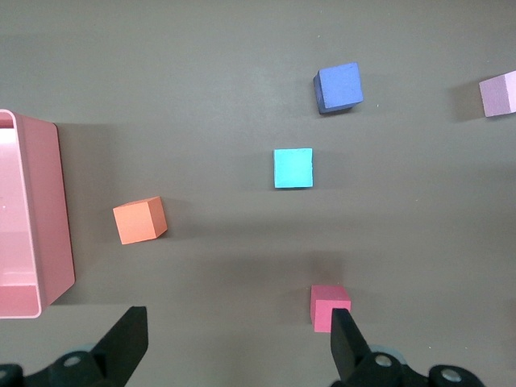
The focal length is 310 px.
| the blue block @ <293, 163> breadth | 59mm |
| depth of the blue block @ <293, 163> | 490mm |
